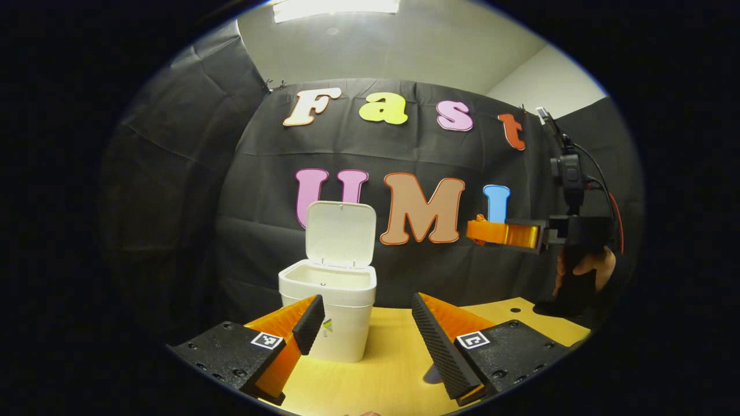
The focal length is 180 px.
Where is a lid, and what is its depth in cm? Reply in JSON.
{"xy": [340, 221], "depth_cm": 47.3}
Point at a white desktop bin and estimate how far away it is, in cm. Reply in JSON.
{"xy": [335, 275], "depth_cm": 48.2}
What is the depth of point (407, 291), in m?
0.69
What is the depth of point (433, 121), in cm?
69.8
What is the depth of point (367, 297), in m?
0.31
